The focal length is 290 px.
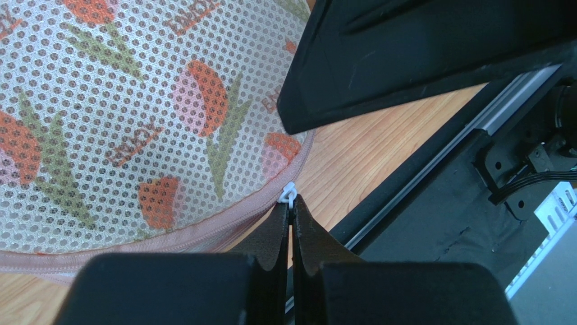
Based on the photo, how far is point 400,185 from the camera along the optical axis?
0.216 meters

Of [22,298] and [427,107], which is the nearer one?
[22,298]

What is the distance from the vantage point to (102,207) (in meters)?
0.147

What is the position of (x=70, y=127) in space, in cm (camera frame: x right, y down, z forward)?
(-10.7, -1.8, 13.9)

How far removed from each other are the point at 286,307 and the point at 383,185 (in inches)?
6.04

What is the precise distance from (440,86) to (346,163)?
0.130 meters

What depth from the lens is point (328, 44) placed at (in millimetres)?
84

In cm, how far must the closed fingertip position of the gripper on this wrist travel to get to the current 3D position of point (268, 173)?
3.1

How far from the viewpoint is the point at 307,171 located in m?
0.192

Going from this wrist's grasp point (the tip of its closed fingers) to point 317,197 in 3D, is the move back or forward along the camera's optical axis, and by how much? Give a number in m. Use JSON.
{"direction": "forward", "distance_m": 0.045}

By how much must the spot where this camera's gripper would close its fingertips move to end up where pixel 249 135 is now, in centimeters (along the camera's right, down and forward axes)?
(-2.4, -3.6, 1.8)

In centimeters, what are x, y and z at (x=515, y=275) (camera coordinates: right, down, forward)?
(18.5, 9.1, 24.0)

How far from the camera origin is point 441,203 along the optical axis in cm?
22.2

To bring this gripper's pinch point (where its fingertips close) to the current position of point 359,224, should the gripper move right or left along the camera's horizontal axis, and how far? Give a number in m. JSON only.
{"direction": "right", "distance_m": 0.048}

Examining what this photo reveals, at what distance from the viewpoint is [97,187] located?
14.6cm

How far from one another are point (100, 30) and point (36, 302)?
14.3 centimetres

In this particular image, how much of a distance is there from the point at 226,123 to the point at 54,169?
8.4cm

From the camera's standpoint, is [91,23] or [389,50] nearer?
[389,50]

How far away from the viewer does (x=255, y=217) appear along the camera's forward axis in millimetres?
174

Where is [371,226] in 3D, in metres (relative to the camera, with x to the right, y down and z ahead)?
(0.057, 0.044, 0.210)

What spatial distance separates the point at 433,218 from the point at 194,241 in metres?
0.171

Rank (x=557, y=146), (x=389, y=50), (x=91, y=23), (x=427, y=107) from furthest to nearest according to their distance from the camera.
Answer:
(x=557, y=146) → (x=427, y=107) → (x=91, y=23) → (x=389, y=50)

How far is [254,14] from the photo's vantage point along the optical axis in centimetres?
15.7

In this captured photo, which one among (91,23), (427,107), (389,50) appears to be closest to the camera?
(389,50)

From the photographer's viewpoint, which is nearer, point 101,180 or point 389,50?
point 389,50

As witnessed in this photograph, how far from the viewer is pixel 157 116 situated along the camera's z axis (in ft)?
0.488
